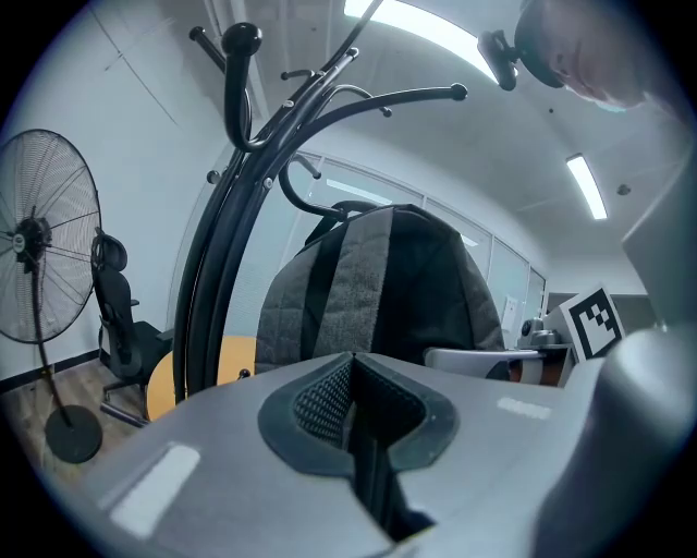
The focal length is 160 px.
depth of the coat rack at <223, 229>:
12.2 cm
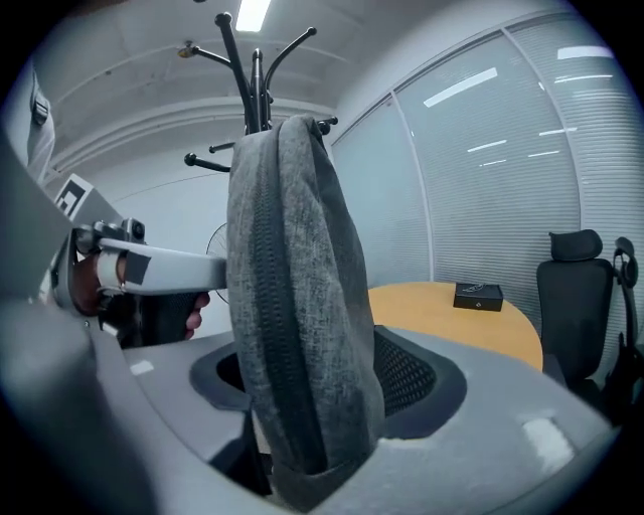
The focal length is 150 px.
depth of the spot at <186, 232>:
137.3 cm
